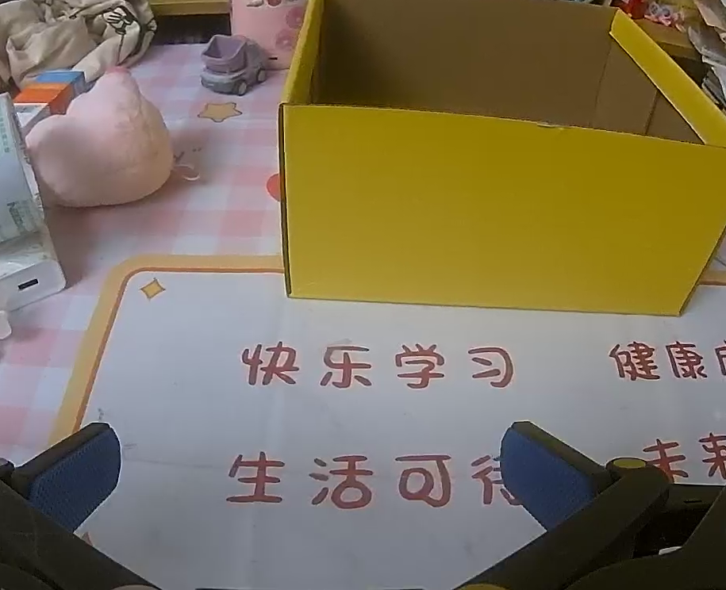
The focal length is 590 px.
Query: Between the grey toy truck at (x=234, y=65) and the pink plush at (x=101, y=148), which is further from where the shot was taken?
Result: The grey toy truck
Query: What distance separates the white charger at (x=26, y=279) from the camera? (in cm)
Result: 29.6 centimetres
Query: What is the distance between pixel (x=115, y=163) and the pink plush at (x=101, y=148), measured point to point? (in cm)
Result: 1.3 centimetres
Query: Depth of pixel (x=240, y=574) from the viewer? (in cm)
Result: 21.6 centimetres
